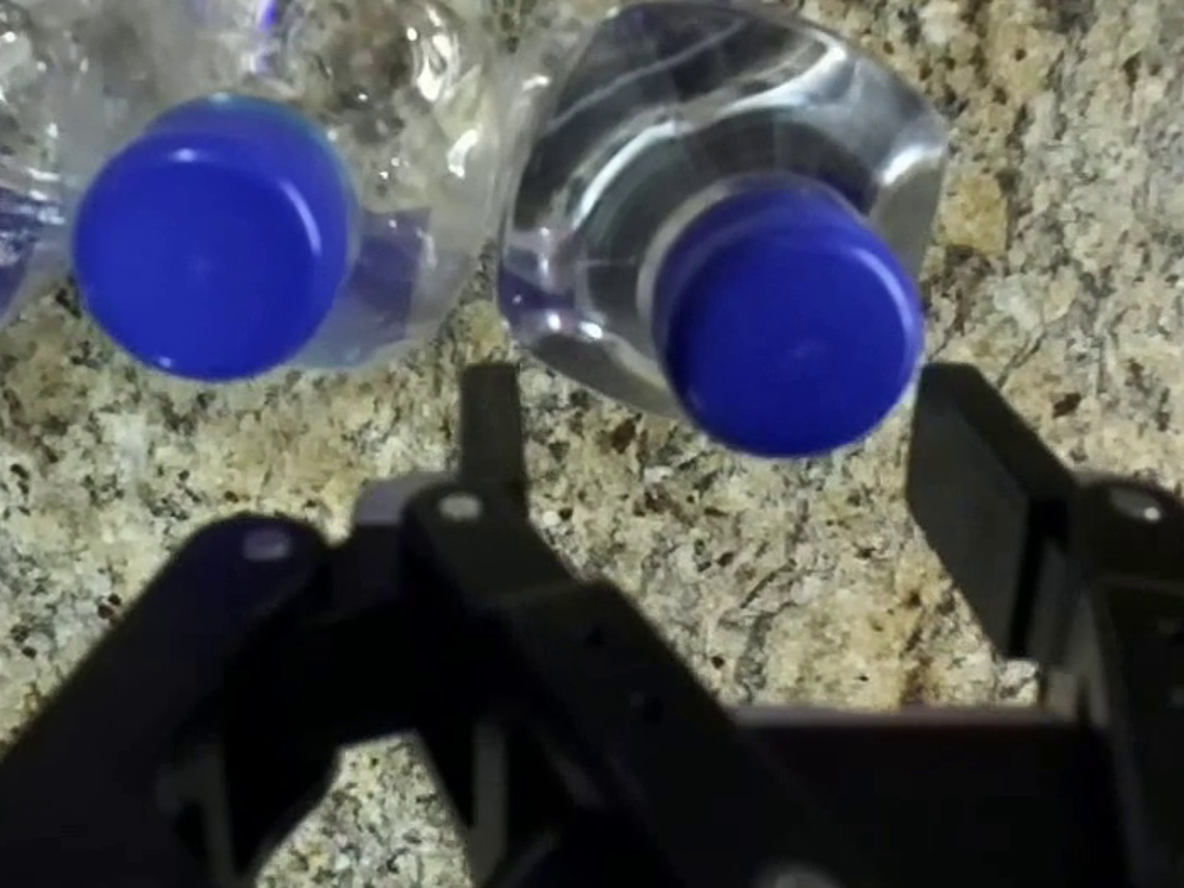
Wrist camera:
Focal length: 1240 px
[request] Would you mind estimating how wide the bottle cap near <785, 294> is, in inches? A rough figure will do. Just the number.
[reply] 1
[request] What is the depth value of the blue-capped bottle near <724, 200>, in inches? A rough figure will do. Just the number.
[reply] 6
